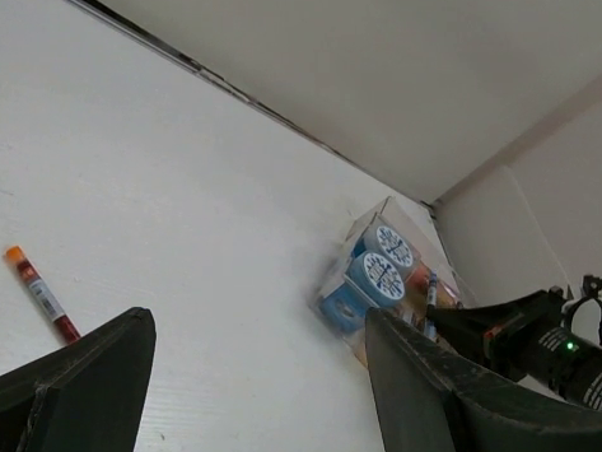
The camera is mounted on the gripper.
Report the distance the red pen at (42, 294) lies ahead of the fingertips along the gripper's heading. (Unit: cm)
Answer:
Approximately 11.0cm.
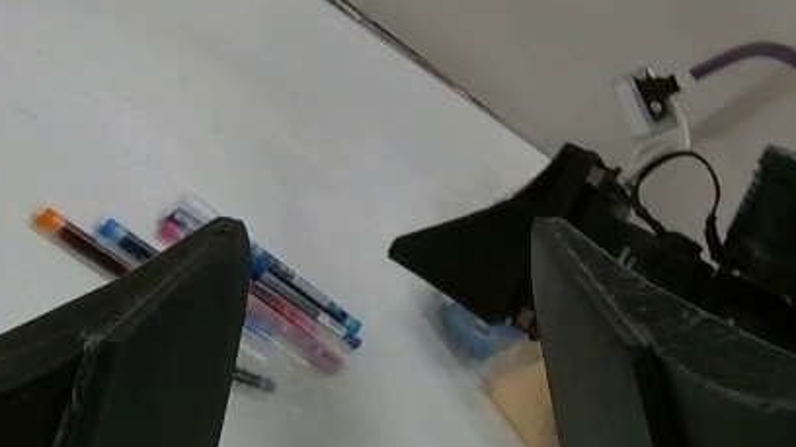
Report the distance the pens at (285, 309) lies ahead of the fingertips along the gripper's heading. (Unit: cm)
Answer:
Approximately 13.1cm.
